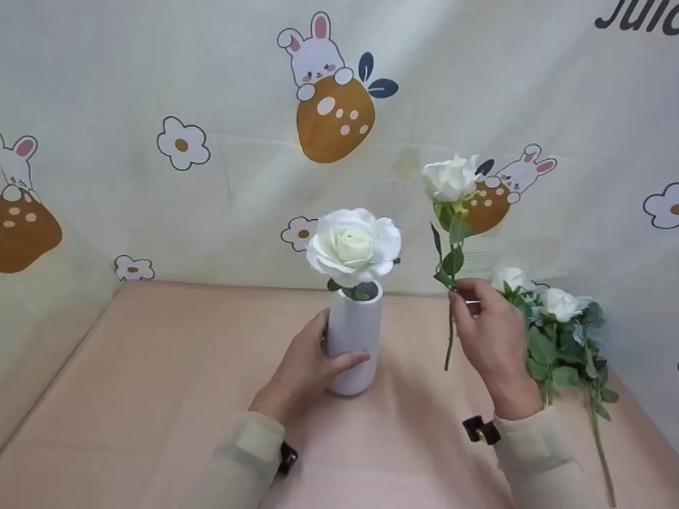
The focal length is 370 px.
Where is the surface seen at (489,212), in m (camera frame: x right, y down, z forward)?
(0.283, -0.079, 0.699)

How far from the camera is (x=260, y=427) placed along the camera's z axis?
0.447 m

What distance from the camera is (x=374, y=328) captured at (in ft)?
1.799

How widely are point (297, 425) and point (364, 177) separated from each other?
418 millimetres

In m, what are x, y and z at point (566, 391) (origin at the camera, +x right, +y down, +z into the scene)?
(0.404, 0.243, 0.662)

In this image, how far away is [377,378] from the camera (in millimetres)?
653

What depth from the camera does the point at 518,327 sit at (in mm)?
446

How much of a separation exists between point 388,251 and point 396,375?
0.364 m

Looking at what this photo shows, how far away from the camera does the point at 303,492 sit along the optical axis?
49.3cm

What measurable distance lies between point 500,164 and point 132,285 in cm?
77.1

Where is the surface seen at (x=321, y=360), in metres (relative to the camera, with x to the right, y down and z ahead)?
(-0.026, 0.150, 0.522)

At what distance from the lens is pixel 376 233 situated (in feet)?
1.231

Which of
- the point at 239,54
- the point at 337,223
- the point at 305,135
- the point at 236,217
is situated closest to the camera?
the point at 337,223

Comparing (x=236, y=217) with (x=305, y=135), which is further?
(x=236, y=217)

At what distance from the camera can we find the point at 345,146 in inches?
22.51

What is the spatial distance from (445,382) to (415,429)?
0.108m

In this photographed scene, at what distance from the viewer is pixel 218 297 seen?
0.791 m

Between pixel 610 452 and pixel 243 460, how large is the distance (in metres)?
0.551

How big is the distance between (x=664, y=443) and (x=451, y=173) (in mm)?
588

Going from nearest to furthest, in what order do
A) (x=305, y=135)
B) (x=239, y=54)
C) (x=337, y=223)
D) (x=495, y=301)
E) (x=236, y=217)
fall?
(x=337, y=223) < (x=495, y=301) < (x=239, y=54) < (x=305, y=135) < (x=236, y=217)

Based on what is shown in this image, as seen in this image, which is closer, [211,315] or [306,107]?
[306,107]

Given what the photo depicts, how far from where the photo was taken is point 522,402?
1.371 ft
